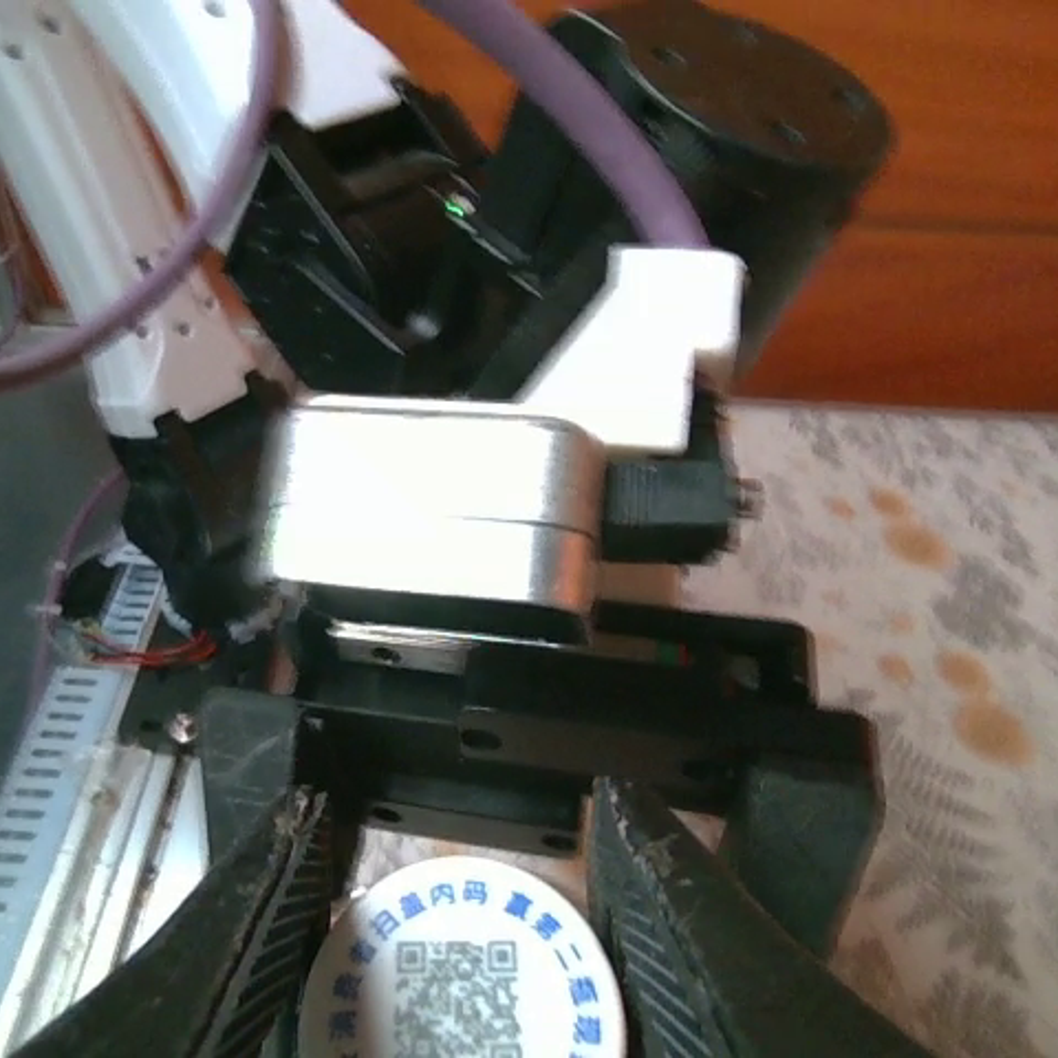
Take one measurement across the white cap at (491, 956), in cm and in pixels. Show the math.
Actual size ≈ 2.7 cm
Endpoints: (318, 956), (607, 956)
Size in pixels = 607 - 318 = 289 px
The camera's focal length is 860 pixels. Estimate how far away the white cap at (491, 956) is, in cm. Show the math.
Distance = focal length · actual size / size in pixels = 860 · 2.7 / 289 = 8.0 cm
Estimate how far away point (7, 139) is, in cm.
31.2
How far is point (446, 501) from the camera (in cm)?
9.9
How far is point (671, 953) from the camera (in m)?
0.063
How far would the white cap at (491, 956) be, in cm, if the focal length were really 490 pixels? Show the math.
Distance = focal length · actual size / size in pixels = 490 · 2.7 / 289 = 4.6 cm
